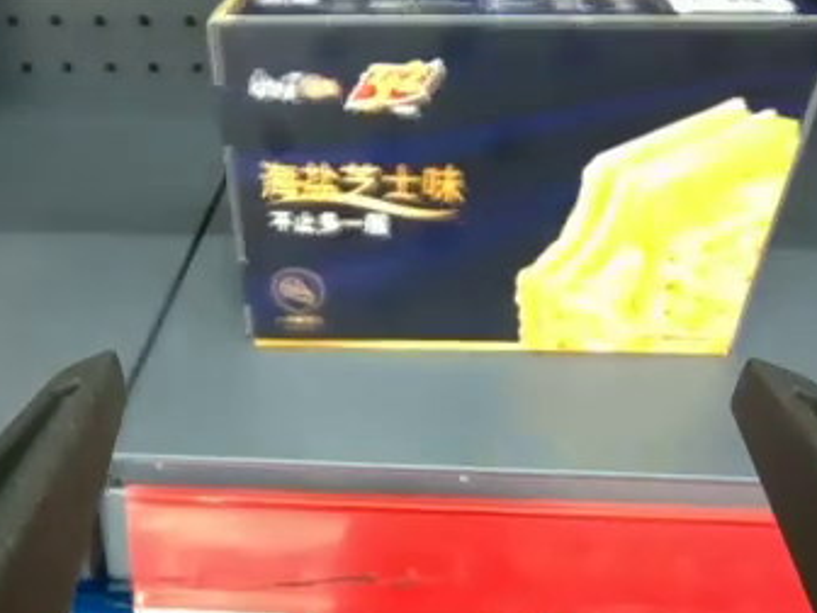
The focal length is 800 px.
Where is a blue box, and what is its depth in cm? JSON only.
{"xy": [514, 149], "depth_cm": 21.8}
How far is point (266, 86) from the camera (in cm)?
21.2
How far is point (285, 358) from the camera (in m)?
0.260
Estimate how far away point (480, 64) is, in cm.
20.5
